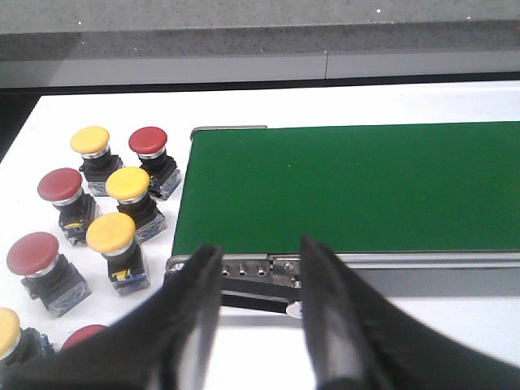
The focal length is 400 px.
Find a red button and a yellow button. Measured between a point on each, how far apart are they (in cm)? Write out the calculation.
Red button: pixel (148, 140), depth ≈ 39.6 cm
Yellow button: pixel (110, 232), depth ≈ 32.2 cm
Offset across the image ≈ 8.1 cm
Depth offset = 39.6 - 32.2 = 7.4 cm
Total distance = √(offset across the image² + depth offset²) = √(8.1² + 7.4²) = 11.0 cm
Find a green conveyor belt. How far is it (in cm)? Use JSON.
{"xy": [341, 187], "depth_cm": 35.3}
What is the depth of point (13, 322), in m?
0.276
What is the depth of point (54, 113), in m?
0.554
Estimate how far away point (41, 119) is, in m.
0.545
